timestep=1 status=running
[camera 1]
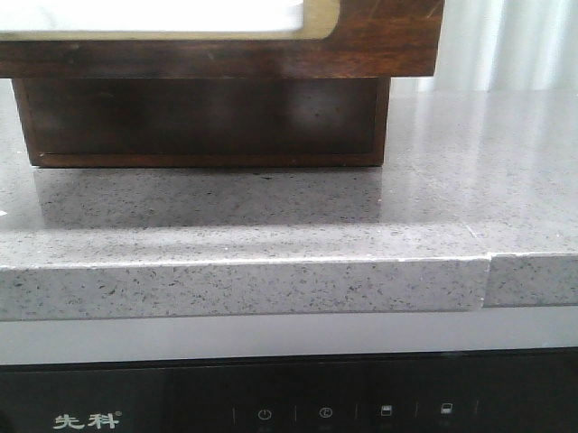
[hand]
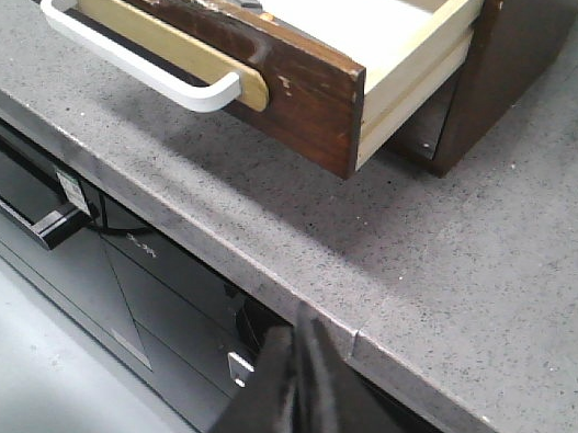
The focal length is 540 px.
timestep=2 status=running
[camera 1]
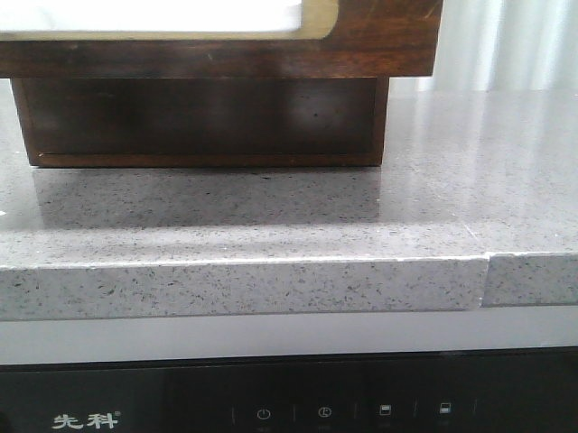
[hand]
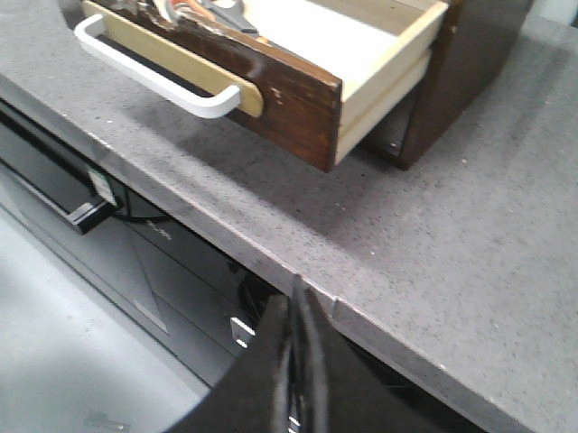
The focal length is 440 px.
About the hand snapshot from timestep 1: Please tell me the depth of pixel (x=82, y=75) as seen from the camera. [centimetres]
~55.4 centimeters

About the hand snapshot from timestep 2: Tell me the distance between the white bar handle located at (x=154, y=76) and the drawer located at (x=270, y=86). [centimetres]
~9.3 centimeters

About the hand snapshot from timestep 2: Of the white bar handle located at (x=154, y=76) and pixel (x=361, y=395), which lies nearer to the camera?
Pixel (x=361, y=395)

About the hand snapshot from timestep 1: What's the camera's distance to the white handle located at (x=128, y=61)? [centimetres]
~33.2 centimeters

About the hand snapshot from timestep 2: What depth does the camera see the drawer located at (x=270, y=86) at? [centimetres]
~30.0 centimeters

